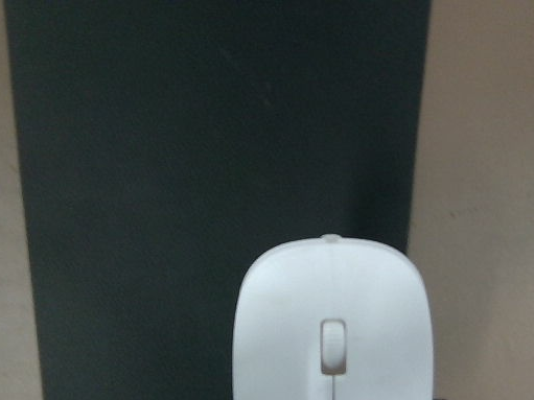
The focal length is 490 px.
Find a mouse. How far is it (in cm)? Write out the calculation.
Location: (334, 344)
Opposite edges: (233, 368), (432, 368)
Size in pixels = 432 - 233 = 199 px
Physical size: about 5.8 cm
Depth = focal length * physical size / size in pixels = 490 * 5.8 / 199 = 14.3 cm
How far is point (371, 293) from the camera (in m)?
0.139
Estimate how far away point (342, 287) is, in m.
0.138
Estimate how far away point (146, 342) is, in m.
0.220
